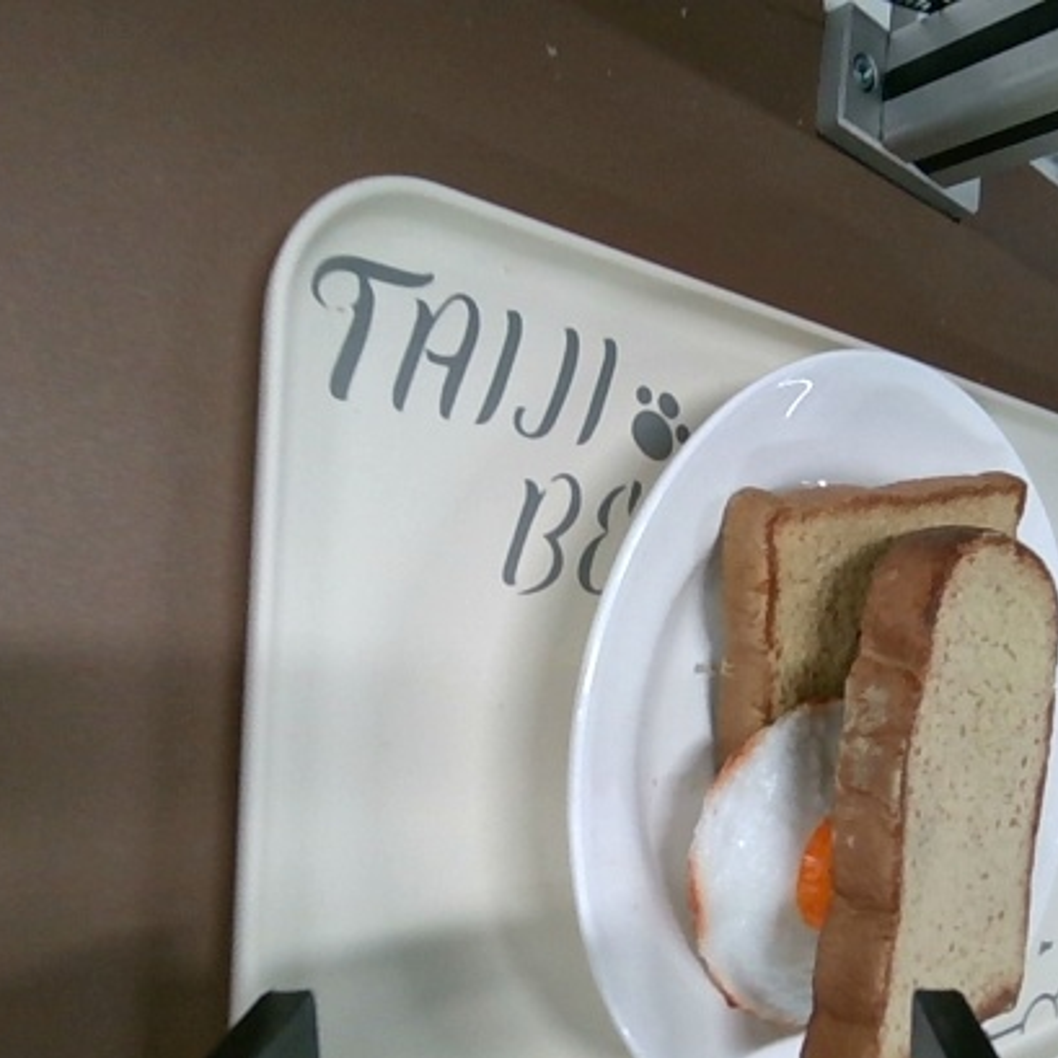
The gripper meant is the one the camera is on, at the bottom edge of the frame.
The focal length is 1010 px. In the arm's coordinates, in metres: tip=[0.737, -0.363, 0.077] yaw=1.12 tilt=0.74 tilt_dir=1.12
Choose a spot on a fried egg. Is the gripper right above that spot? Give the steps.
Fried egg: at (756, 867)
Where the gripper would land: (396, 893)
Gap right in the image ≈ 0.084 m
Gap up in the image ≈ -0.007 m (as if seen from straight overhead; perspective puts the point's pixel above the landing spot)
Image right, in the arm's axes = (cos(yaw), sin(yaw)) = (cos(1.12), sin(1.12)) = (0.436, 0.900)
Image up, in the arm's axes = (-sin(yaw), cos(yaw)) = (-0.900, 0.436)
Move = gap right · image right + gap up · image up = 0.084 · (0.436, 0.900) + (-0.007) · (-0.900, 0.436) = (0.043, 0.073) m
New position = tip + move = (0.737, -0.363) + (0.043, 0.073) = (0.780, -0.290) m
Length of the move = √(0.043² + 0.073²) = 0.085 m
Lined up (within 0.02 m)? 0.085 ≥ 0.02, so no
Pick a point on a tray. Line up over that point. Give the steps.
Tray: at (378, 673)
Where the gripper would land: (396, 893)
Gap right in the image ≈ -0.001 m
Gap up in the image ≈ 0.050 m
Image right, in the arm's axes = (cos(yaw), sin(yaw)) = (cos(1.12), sin(1.12)) = (0.436, 0.900)
Image up, in the arm's axes = (-sin(yaw), cos(yaw)) = (-0.900, 0.436)
Move = gap right · image right + gap up · image up = -0.001 · (0.436, 0.900) + 0.050 · (-0.900, 0.436) = (-0.045, 0.021) m
New position = tip + move = (0.737, -0.363) + (-0.045, 0.021) = (0.692, -0.342) m
Length of the move = √((-0.045)² + 0.021²) = 0.050 m
Lined up already (within 0.02 m)? 0.050 ≥ 0.02, so no
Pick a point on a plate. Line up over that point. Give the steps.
Plate: at (650, 751)
Where the gripper would land: (396, 893)
Gap right in the image ≈ 0.071 m
Gap up in the image ≈ 0.022 m
Image right, in the arm's axes = (cos(yaw), sin(yaw)) = (cos(1.12), sin(1.12)) = (0.436, 0.900)
Image up, in the arm's axes = (-sin(yaw), cos(yaw)) = (-0.900, 0.436)
Move = gap right · image right + gap up · image up = 0.071 · (0.436, 0.900) + 0.022 · (-0.900, 0.436) = (0.011, 0.073) m
New position = tip + move = (0.737, -0.363) + (0.011, 0.073) = (0.748, -0.290) m
Length of the move = √(0.011² + 0.073²) = 0.074 m
Lined up already (within 0.02 m)? 0.074 ≥ 0.02, so no
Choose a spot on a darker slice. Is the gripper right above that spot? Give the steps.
Darker slice: at (816, 575)
Where the gripper would land: (396, 893)
Gap right in the image ≈ 0.104 m
Gap up in the image ≈ 0.068 m
Image right, in the arm's axes = (cos(yaw), sin(yaw)) = (cos(1.12), sin(1.12)) = (0.436, 0.900)
Image up, in the arm's axes = (-sin(yaw), cos(yaw)) = (-0.900, 0.436)
Move = gap right · image right + gap up · image up = 0.104 · (0.436, 0.900) + 0.068 · (-0.900, 0.436) = (-0.016, 0.123) m
New position = tip + move = (0.737, -0.363) + (-0.016, 0.123) = (0.721, -0.240) m
Length of the move = √((-0.016)² + 0.123²) = 0.124 m
Lined up (within 0.02 m)? 0.124 ≥ 0.02, so no
